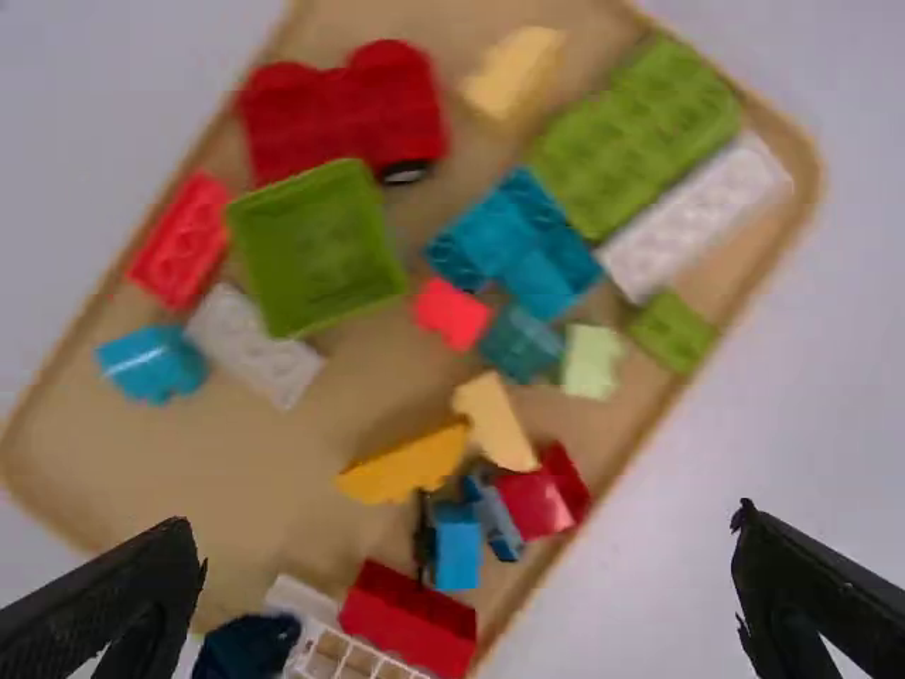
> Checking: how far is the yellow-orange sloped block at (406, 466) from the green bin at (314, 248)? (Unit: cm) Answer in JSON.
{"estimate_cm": 10.5}
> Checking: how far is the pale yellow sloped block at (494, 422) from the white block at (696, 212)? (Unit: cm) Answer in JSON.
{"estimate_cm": 13.7}
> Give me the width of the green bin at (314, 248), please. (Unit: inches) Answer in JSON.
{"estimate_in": 2.5}
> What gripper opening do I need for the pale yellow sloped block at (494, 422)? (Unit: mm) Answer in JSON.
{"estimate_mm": 24}
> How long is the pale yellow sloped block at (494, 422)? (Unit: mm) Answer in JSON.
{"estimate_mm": 45}
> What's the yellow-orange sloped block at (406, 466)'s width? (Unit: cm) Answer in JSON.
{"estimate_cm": 2.2}
